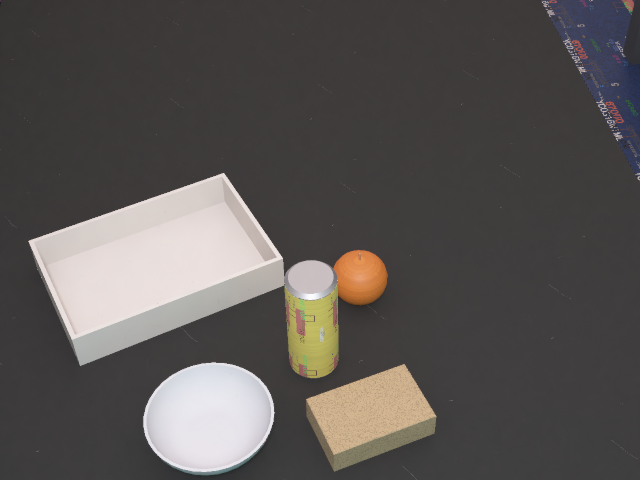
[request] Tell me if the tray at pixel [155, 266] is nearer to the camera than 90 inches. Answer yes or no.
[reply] Yes
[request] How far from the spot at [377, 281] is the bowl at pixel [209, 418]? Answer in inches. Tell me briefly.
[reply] roughly 9.3 inches
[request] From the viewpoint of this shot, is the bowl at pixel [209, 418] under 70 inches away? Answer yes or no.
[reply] Yes
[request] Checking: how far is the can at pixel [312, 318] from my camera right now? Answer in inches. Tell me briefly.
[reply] Estimated at 38.3 inches.
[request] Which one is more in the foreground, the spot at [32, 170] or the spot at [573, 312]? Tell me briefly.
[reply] Going with the spot at [573, 312].
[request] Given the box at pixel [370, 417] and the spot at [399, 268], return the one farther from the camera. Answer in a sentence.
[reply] That's the spot at [399, 268].
